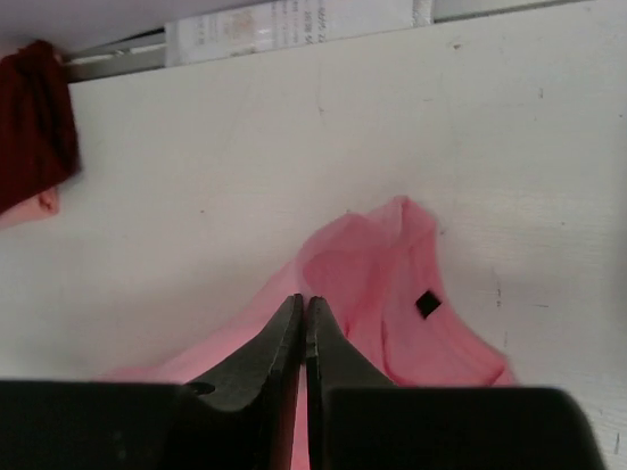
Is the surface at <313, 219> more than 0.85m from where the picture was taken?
No.
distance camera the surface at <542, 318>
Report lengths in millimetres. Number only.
340
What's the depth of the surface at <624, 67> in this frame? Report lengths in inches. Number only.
13
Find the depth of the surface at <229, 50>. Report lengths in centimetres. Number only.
50
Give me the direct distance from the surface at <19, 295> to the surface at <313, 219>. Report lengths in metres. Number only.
0.50
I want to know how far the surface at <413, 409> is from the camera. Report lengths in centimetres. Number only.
3
